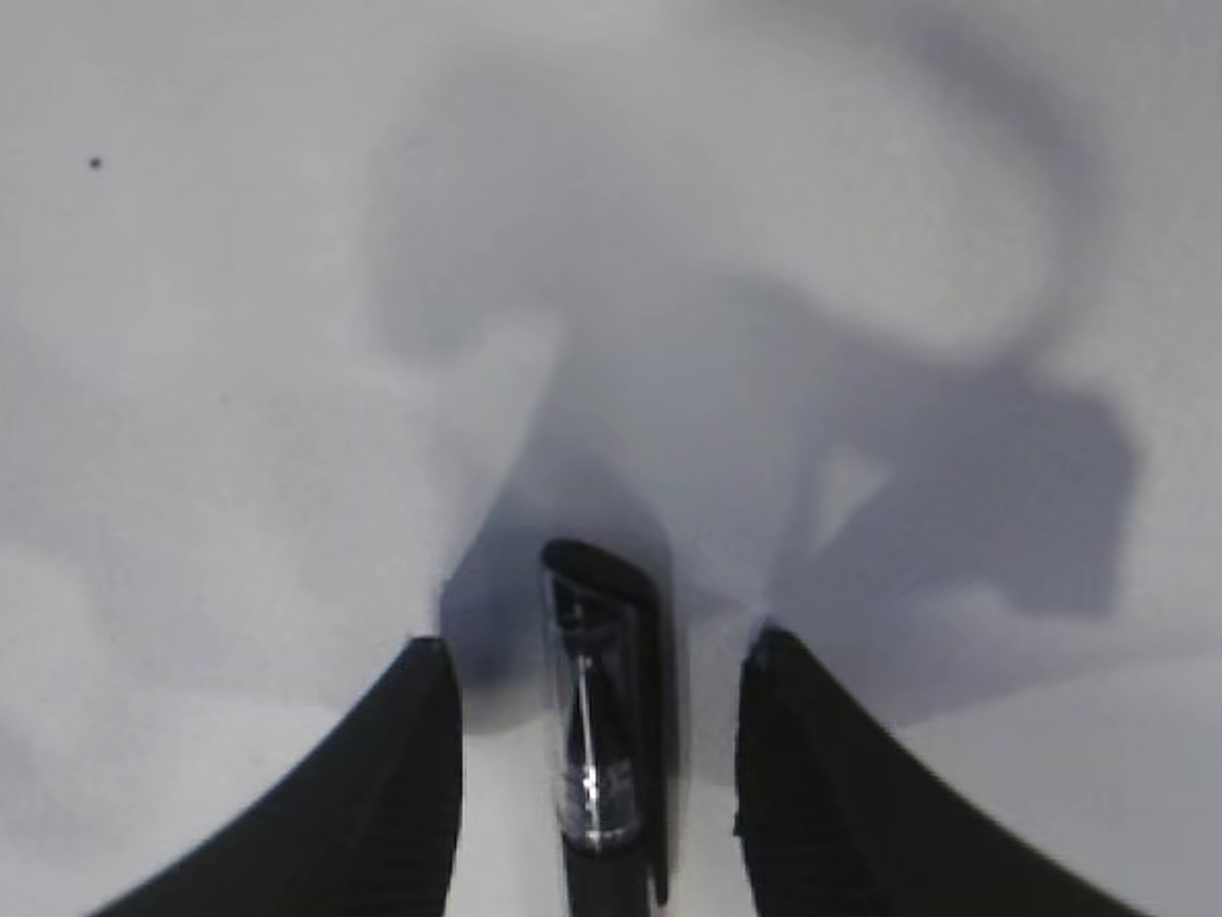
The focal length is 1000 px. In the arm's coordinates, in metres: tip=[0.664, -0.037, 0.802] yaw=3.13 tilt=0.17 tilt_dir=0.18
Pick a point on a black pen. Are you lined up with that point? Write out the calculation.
Black pen: pixel (602, 760)
Going straight down, the gripper lands at: (595, 663)
Error right in the image ≈ 0.002 m
Error up in the image ≈ -0.007 m
Image right, in the arm's axes = (cos(yaw), sin(yaw)) = (cos(3.13), sin(3.13)) = (-1.000, 0.012)
Image up, in the arm's axes = (-sin(yaw), cos(yaw)) = (-0.012, -1.000)
Move = error right * image right + error up * image up = 0.002 * (-1.000, 0.012) + (-0.007) * (-0.012, -1.000) = (-0.002, 0.007) m
Goal = tip + move = (0.664, -0.037) + (-0.002, 0.007) = (0.662, -0.030) m
Distance to move = sqrt((-0.002)^2 + 0.007^2) = 0.007 m
Lined up (within 0.02 m)? 0.007 < 0.02, so yes
